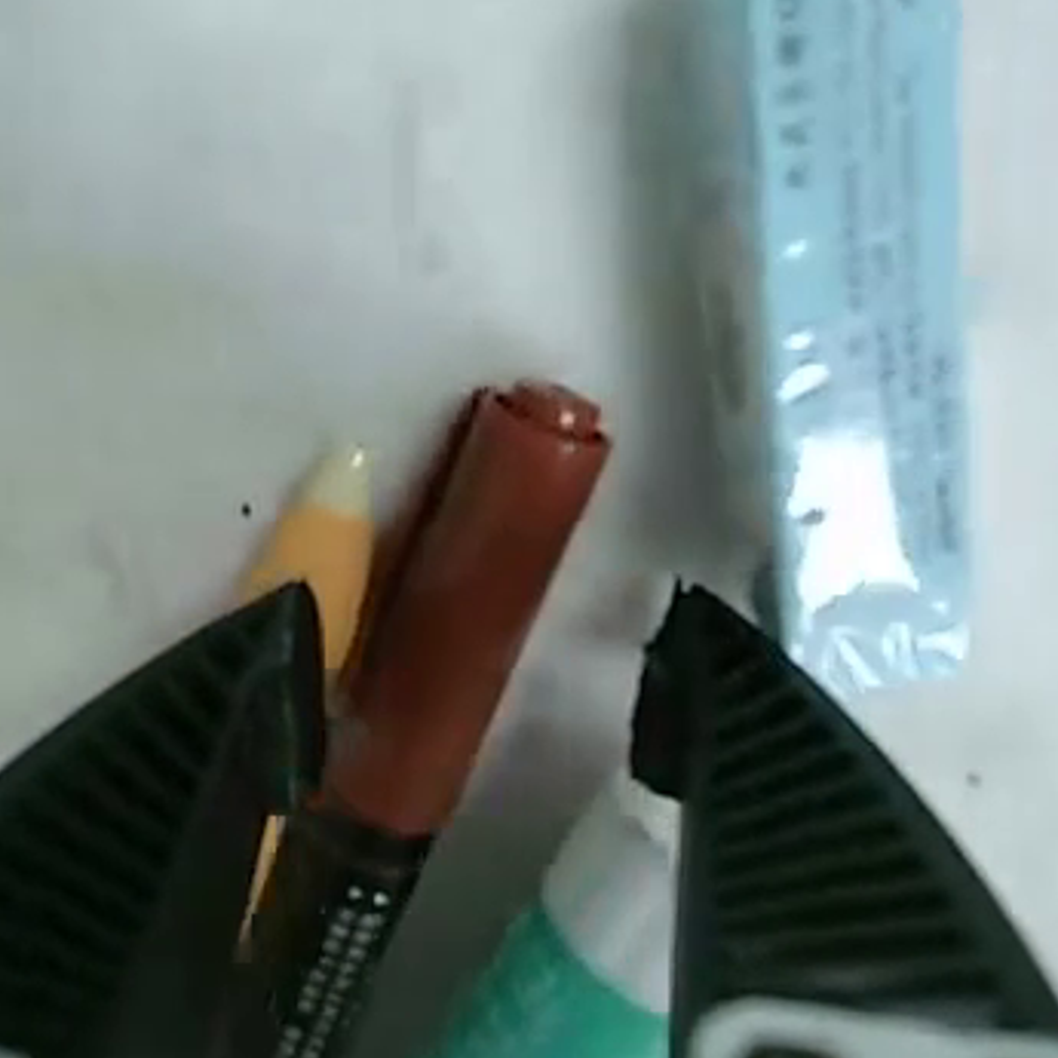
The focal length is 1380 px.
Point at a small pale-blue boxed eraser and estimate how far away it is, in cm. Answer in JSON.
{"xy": [826, 26], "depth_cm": 12.4}
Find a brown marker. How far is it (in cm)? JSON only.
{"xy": [473, 556], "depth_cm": 13.8}
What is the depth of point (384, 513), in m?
0.144
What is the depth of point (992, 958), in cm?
8.9
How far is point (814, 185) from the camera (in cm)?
12.7
